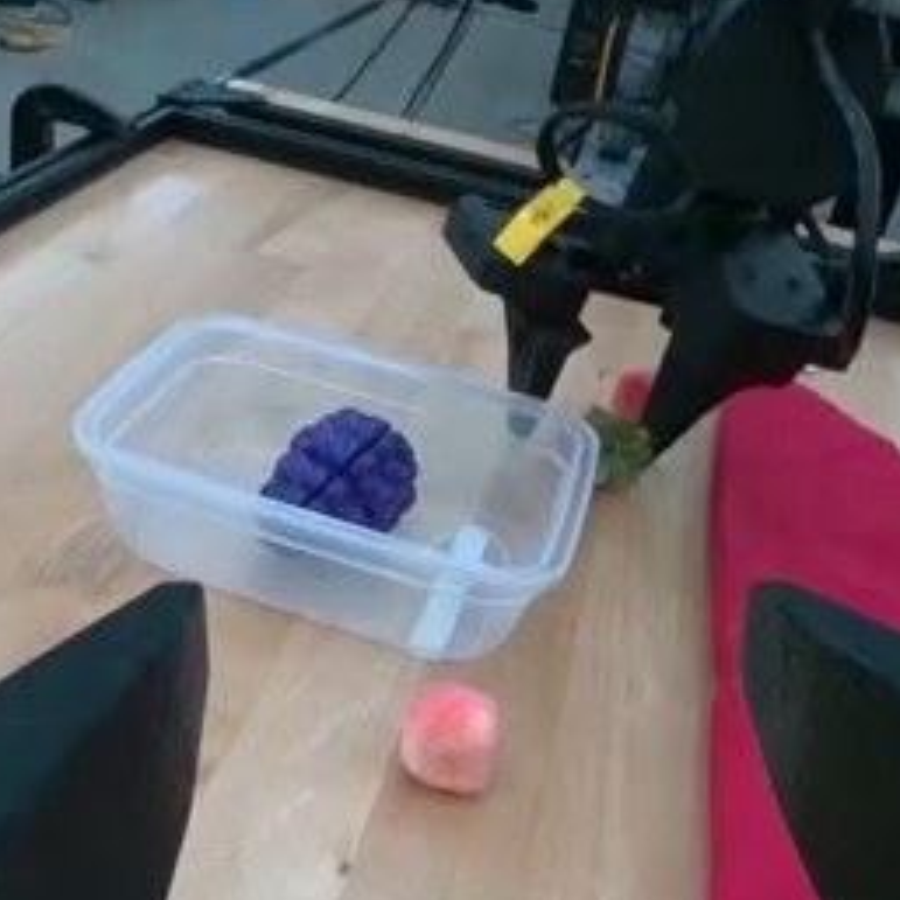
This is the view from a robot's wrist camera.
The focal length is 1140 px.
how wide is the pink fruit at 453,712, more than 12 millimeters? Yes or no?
yes
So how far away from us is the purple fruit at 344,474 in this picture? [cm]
39.8
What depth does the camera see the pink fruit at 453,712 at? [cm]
32.8
